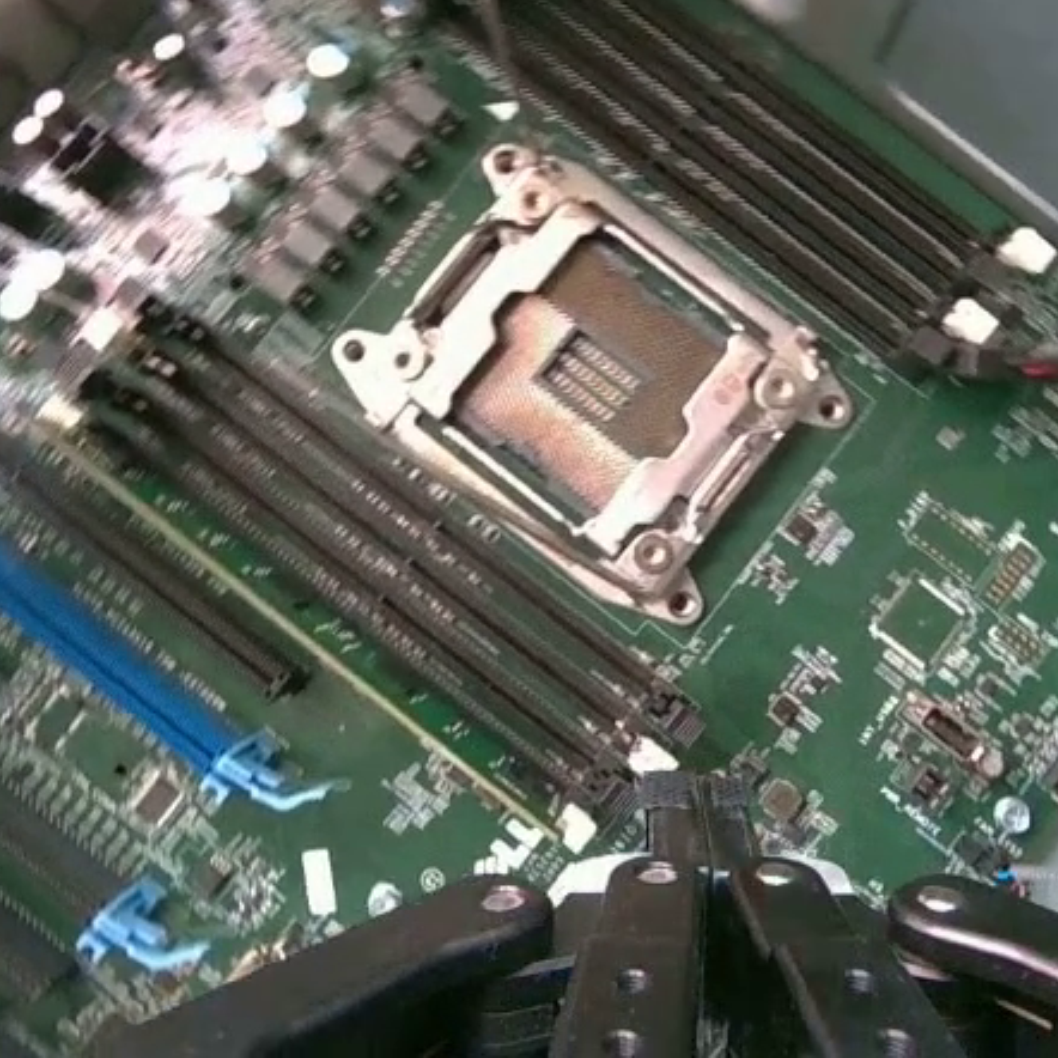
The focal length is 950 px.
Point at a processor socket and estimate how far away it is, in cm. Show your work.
Position in the image: (582, 374)
Endpoints: (438, 267), (740, 491)
Size in the image = √((740 - 438)² + (491 - 267)²) = 376 px
Real size ≈ 8.5 cm
Distance from the camera = focal length × real size / size in the image = 950 × 8.5 / 376 = 21.5 cm
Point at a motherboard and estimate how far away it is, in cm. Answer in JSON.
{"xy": [427, 436], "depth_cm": 21.5}
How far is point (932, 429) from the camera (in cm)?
21.7
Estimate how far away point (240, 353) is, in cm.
21.3
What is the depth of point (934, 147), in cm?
21.8
